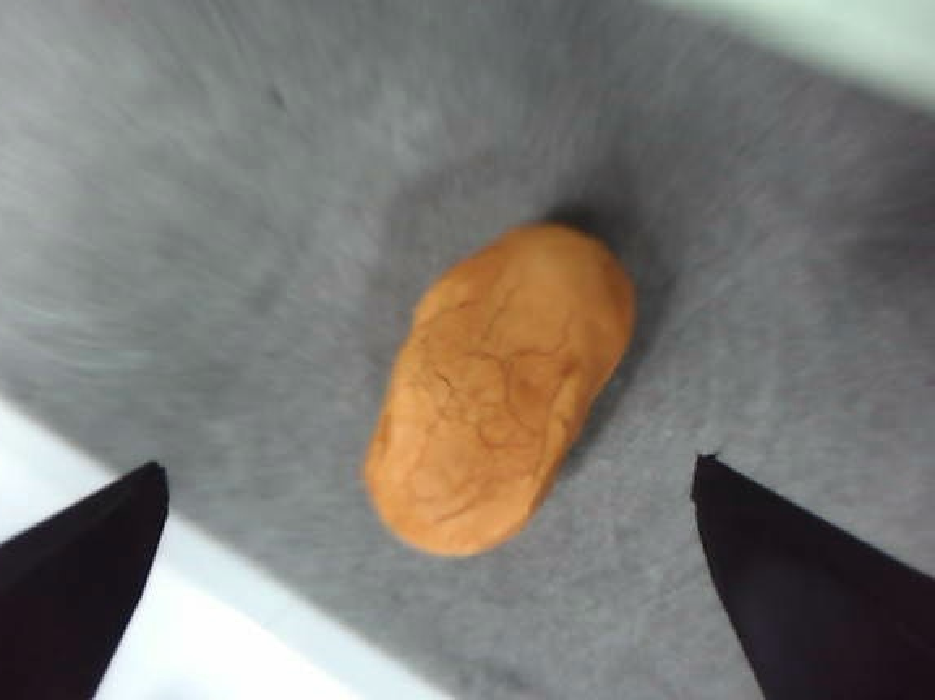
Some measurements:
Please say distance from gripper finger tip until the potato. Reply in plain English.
Distance from the claw tips to the potato is estimated at 5.6 cm.
